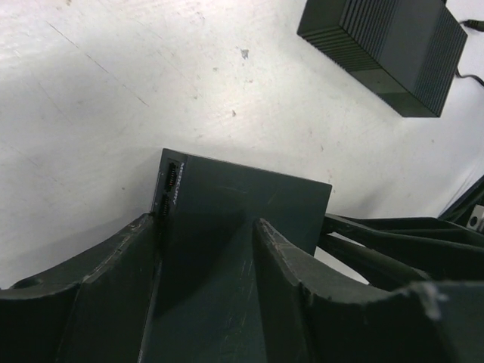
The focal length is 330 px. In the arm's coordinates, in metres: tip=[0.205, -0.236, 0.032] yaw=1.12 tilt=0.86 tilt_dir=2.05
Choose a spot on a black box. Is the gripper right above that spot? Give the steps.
Black box: pixel (394, 41)
Going straight down, the gripper lands at: (204, 222)
Offset right in the picture ≈ 0.131 m
Offset up in the picture ≈ 0.091 m
Picture right, in the arm's axes = (cos(yaw), sin(yaw)) = (cos(1.12), sin(1.12)) = (0.436, 0.900)
Picture up, in the arm's axes = (-sin(yaw), cos(yaw)) = (-0.900, 0.436)
Move = offset right × picture right + offset up × picture up = 0.131 × (0.436, 0.900) + 0.091 × (-0.900, 0.436) = (-0.025, 0.158) m
Goal = tip + move = (0.205, -0.236) + (-0.025, 0.158) = (0.180, -0.078) m
Length of the move = √((-0.025)² + 0.158²) = 0.160 m
Lined up (within 0.02 m)? 0.160 ≥ 0.02, so no
